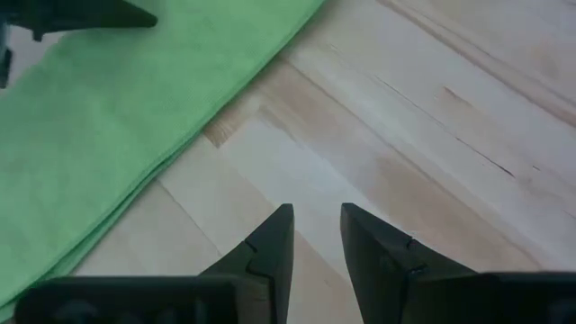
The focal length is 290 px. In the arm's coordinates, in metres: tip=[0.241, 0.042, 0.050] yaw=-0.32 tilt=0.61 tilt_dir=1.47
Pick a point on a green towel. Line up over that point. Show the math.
Green towel: at (106, 109)
Where the gripper would land: (325, 221)
Gap right in the image: about -0.167 m
Gap up in the image: about 0.086 m
Image right, in the arm's axes = (cos(yaw), sin(yaw)) = (cos(-0.32), sin(-0.32)) = (0.949, -0.315)
Image up, in the arm's axes = (-sin(yaw), cos(yaw)) = (0.315, 0.949)
Move = gap right * image right + gap up * image up = -0.167 * (0.949, -0.315) + 0.086 * (0.315, 0.949) = (-0.131, 0.134) m
Goal = tip + move = (0.241, 0.042) + (-0.131, 0.134) = (0.110, 0.176) m
Distance to move = sqrt((-0.131)^2 + 0.134^2) = 0.187 m
Lined up to begin with (within 0.02 m)? 0.187 >= 0.02, so no
